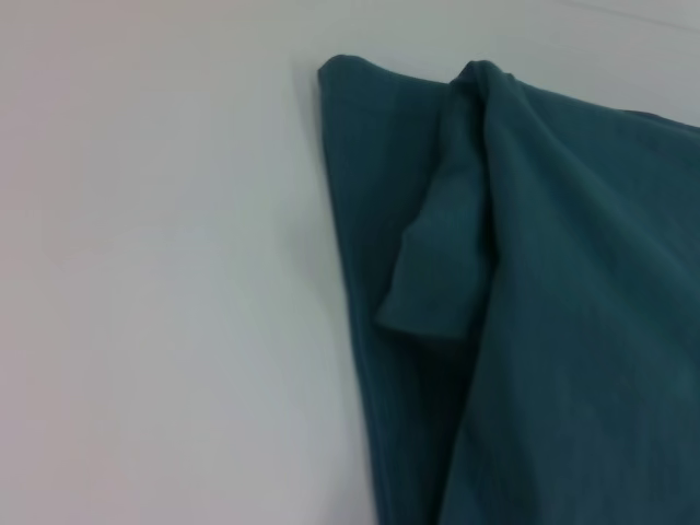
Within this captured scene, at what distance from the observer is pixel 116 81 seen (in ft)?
0.817

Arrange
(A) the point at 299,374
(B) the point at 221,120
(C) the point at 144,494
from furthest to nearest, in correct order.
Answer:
(B) the point at 221,120 > (A) the point at 299,374 > (C) the point at 144,494

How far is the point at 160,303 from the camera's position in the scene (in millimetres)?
210

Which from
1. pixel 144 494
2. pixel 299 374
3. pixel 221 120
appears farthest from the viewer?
pixel 221 120

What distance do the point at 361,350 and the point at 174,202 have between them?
82mm

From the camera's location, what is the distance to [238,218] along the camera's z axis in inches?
9.31

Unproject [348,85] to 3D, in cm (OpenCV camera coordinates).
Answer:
(0.2, -7.7, 28.6)

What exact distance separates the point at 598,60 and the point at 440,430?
0.794ft

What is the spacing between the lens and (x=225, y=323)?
0.702 feet

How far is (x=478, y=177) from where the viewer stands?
0.269m

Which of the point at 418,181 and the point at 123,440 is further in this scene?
the point at 418,181

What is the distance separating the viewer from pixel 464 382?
0.231 metres

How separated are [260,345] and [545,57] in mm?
230

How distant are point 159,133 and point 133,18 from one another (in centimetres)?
5.9

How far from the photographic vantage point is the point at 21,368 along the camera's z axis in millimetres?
186

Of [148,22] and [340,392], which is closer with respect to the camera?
[340,392]

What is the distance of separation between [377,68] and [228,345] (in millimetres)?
151

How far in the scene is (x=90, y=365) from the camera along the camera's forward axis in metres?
0.193

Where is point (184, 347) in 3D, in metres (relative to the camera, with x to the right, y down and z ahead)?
(-0.049, 0.025, 0.205)

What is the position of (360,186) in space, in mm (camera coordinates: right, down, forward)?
(7, -31, 261)

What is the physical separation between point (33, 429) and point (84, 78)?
13.0 cm

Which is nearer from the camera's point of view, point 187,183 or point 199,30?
point 187,183

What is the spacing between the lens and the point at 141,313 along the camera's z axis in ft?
0.677
